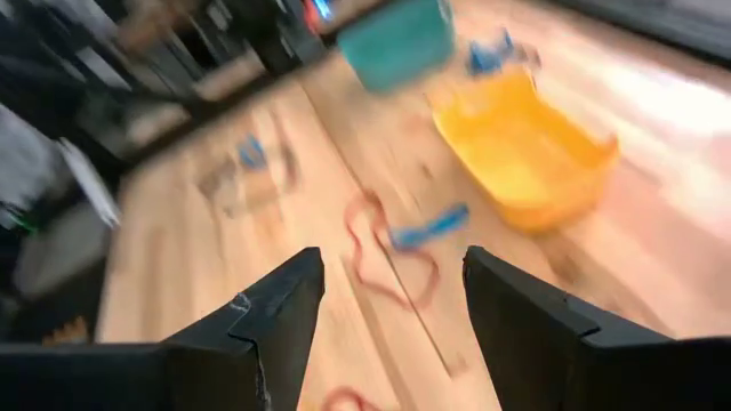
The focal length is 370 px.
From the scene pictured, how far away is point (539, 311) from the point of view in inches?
2.74

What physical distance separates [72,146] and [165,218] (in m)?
0.239

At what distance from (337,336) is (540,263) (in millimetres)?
185

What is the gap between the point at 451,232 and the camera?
35.2 centimetres

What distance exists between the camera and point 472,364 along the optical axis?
27.7cm

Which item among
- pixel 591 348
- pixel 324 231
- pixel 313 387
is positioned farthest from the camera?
pixel 324 231

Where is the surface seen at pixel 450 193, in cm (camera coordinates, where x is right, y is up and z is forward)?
(8.8, 0.9, 37.9)

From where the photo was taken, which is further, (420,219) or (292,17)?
(292,17)

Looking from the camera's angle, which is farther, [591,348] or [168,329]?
[168,329]

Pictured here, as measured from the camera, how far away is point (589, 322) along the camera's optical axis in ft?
0.213

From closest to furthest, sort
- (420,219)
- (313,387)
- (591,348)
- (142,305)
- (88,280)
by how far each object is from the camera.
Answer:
(591,348) < (313,387) < (420,219) < (142,305) < (88,280)

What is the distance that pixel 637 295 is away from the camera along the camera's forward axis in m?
0.261

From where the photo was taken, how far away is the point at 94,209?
0.669 metres

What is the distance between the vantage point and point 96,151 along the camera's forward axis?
653mm

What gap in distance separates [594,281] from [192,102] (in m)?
0.675

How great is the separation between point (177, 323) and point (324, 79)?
0.423 meters

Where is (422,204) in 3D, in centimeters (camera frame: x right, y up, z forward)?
(6.0, -0.3, 38.5)

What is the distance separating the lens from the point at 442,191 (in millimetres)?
385

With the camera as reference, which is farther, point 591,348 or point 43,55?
point 43,55

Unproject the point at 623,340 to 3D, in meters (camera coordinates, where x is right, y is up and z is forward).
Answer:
(0.042, -0.022, 0.059)

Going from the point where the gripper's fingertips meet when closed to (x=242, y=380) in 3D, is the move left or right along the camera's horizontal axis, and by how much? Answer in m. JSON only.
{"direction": "left", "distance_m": 0.027}

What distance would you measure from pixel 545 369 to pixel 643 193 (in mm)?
308

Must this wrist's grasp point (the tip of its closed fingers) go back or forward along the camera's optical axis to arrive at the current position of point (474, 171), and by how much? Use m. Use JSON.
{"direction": "forward", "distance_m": 0.199}

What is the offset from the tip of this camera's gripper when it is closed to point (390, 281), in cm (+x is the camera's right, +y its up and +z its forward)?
(1.4, -5.5, 23.7)

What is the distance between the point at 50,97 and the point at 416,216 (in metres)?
0.615

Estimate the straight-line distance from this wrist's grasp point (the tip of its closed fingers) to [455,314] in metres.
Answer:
0.218

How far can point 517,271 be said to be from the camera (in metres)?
0.089
